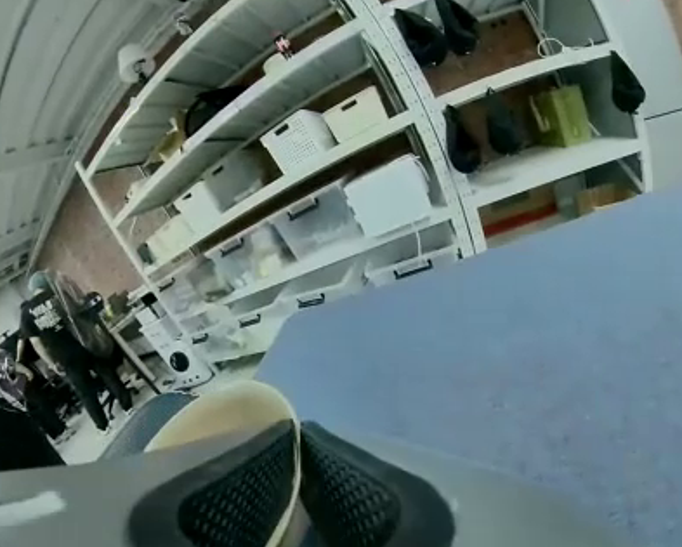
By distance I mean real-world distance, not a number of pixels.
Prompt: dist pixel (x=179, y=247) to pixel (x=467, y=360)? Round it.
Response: Roughly 1.6 m in a straight line.

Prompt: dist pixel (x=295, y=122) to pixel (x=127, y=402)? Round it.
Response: Roughly 2.5 m in a straight line.

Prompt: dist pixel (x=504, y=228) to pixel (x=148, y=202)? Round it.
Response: Roughly 2.2 m in a straight line.

